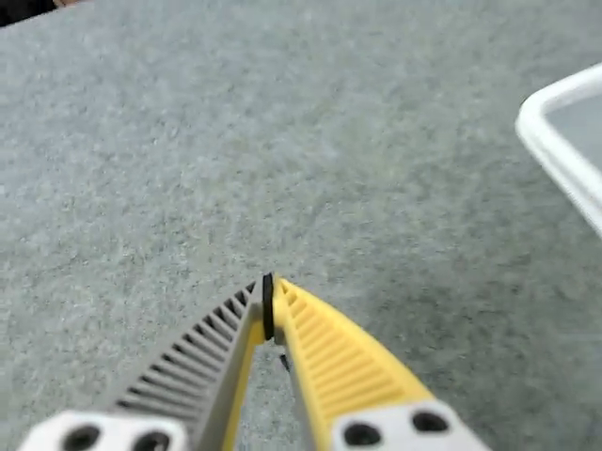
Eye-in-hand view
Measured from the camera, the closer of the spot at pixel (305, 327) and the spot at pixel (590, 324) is the spot at pixel (305, 327).
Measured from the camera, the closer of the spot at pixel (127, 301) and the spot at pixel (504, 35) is the spot at pixel (127, 301).
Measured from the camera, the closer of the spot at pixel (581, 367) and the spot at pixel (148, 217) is the spot at pixel (581, 367).
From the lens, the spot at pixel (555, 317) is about 8.3 inches away.
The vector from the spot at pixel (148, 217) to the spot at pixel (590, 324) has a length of 10.1 inches.
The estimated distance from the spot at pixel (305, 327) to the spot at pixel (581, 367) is 6.4 inches.
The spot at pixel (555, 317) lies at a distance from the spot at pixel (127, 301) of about 9.1 inches.
